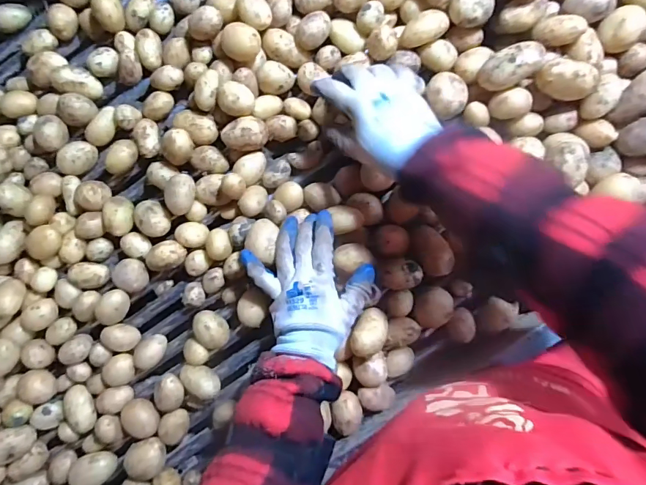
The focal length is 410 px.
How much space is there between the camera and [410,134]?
40.8 cm

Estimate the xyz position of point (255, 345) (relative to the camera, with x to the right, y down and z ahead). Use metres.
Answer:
(-0.095, 0.139, 0.566)

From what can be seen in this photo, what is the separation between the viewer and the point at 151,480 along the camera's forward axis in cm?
53.9

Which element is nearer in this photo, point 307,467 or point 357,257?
point 307,467

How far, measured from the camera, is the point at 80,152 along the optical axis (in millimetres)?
531

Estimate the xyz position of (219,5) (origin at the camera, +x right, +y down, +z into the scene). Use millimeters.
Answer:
(-141, -320, 526)

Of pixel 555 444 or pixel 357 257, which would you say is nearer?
pixel 555 444

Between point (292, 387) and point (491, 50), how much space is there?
46.5 centimetres

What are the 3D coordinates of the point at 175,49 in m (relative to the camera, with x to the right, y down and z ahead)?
(-0.203, -0.265, 0.530)

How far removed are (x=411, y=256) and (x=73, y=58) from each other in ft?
1.871

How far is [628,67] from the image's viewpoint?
0.523 meters

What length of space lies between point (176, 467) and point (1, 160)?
48.7 centimetres

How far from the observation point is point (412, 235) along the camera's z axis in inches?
21.30

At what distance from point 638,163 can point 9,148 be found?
0.806 meters

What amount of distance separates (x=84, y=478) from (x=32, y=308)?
0.233 m

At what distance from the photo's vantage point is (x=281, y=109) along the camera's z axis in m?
0.539

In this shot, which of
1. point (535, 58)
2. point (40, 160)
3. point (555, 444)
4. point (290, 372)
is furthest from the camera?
point (40, 160)

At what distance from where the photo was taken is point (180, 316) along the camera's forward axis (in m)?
0.567

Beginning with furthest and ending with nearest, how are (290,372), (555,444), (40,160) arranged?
1. (40,160)
2. (290,372)
3. (555,444)

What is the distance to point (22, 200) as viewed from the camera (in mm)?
516

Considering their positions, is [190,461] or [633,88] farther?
[190,461]

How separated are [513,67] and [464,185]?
215 millimetres

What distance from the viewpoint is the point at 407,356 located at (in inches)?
21.44
